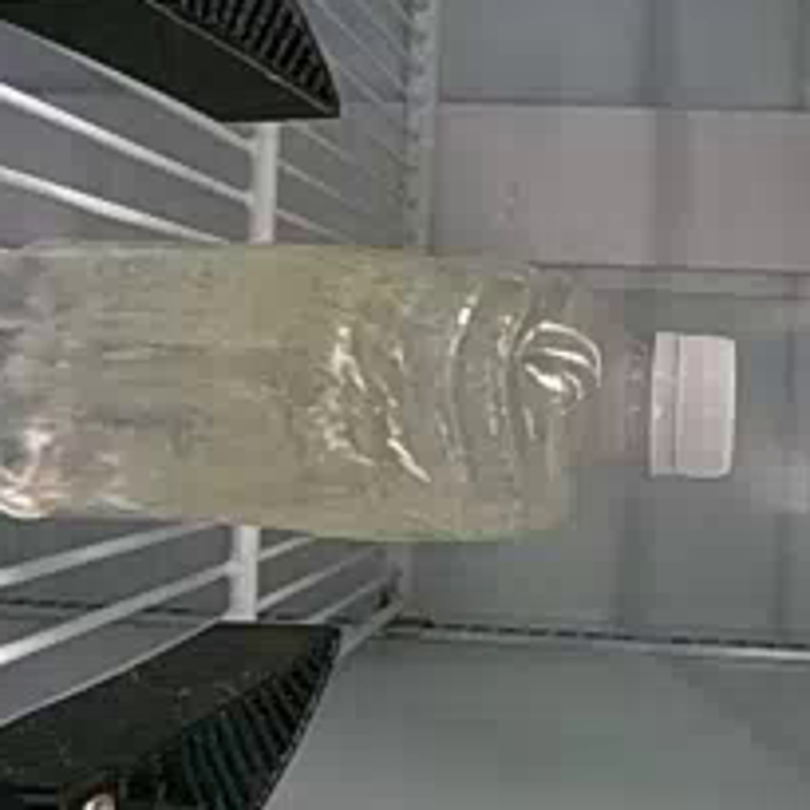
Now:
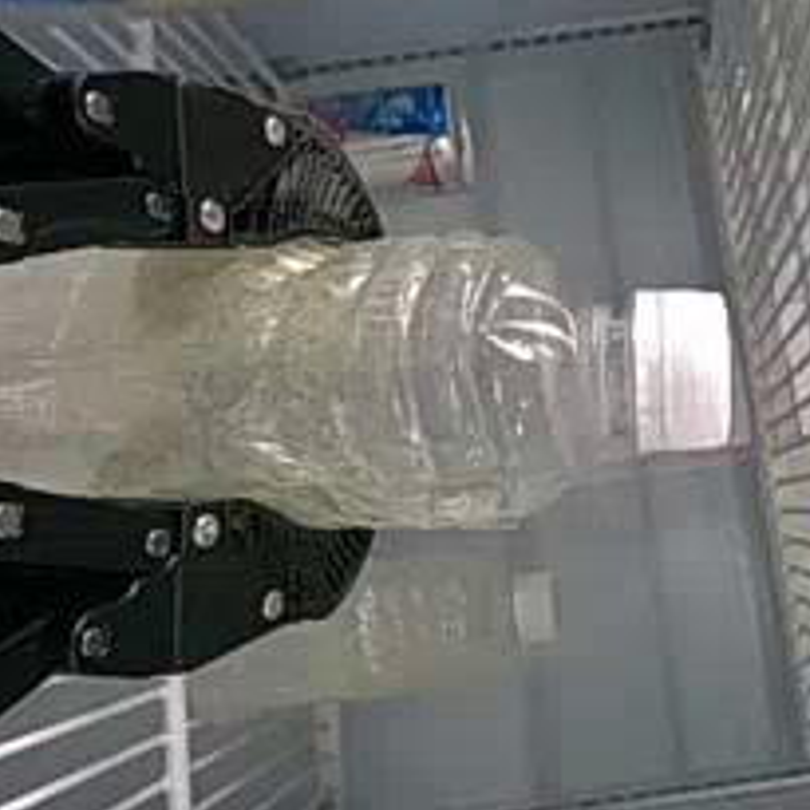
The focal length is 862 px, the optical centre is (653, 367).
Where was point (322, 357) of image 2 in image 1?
moved
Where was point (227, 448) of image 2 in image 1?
moved
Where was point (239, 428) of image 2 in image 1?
moved
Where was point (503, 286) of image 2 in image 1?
moved
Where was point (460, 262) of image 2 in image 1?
moved
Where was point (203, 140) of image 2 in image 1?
moved
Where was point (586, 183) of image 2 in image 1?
out of view
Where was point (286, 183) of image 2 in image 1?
moved
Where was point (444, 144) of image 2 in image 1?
out of view
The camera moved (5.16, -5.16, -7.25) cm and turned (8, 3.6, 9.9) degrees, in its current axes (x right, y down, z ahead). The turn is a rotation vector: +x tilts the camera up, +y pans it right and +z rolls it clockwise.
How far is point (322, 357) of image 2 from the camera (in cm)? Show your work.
Same point in image 1: it moved, so can't triangulate
Depth ≈ 13.6 cm
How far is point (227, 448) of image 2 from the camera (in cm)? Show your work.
Same point in image 1: it moved, so can't triangulate
Depth ≈ 13.9 cm
